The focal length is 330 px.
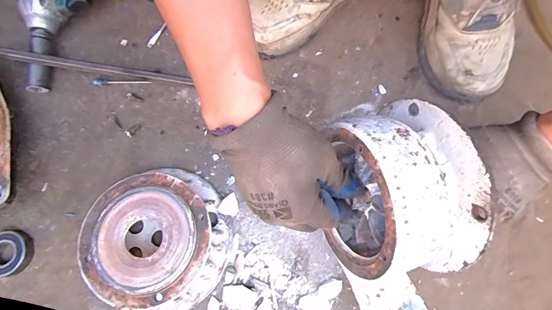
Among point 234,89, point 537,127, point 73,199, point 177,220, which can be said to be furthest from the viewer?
point 73,199

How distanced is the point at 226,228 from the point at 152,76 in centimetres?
22.5

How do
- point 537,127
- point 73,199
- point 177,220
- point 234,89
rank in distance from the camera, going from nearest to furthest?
1. point 234,89
2. point 537,127
3. point 177,220
4. point 73,199

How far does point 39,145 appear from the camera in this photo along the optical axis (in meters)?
0.45

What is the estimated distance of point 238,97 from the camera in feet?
0.79

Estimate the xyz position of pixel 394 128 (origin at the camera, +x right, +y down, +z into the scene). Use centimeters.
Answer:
(9.8, -2.2, 27.1)

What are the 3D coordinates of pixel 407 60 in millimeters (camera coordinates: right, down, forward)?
(184, -132, 455)

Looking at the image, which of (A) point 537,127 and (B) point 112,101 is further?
(B) point 112,101

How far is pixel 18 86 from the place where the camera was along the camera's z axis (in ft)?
1.57

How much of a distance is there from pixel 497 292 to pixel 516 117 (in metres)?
0.22

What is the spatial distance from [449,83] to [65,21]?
0.54 m

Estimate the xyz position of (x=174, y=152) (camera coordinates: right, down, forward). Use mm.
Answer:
(-132, -4, 435)

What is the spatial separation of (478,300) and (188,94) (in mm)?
436

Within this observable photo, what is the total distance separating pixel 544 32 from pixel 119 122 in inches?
23.72

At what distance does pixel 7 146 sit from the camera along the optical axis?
39.7cm

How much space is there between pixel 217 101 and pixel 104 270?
0.23m

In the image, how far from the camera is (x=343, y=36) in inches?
18.52

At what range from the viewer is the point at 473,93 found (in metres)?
0.41

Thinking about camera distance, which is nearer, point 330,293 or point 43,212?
point 330,293

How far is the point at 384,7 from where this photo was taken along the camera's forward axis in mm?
482

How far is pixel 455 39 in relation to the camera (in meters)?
0.41

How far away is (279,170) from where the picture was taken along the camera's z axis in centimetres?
24.2

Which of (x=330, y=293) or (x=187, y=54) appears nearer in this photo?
(x=187, y=54)
